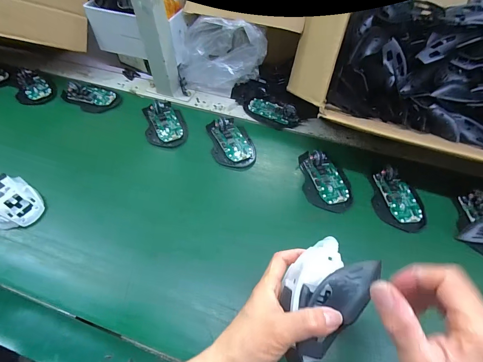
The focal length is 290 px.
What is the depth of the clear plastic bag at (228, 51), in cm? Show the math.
Opposite edges: (182, 53), (266, 53)
Physical size ≈ 16.5 cm
Apparent size = 266 - 182 = 84 px
Depth = focal length × physical size / apparent size = 290 × 16.5 / 84 = 57.0 cm
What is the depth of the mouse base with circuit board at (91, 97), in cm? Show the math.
Opposite edges: (62, 91), (118, 105)
Physical size ≈ 11.6 cm
Apparent size = √((118 - 62)² + (105 - 91)²) = 58 px
Depth = focal length × physical size / apparent size = 290 × 11.6 / 58 = 58.0 cm
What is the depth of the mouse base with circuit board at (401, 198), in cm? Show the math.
Opposite edges: (377, 172), (416, 232)
Physical size ≈ 10.9 cm
Apparent size = √((416 - 377)² + (232 - 172)²) = 72 px
Depth = focal length × physical size / apparent size = 290 × 10.9 / 72 = 43.9 cm
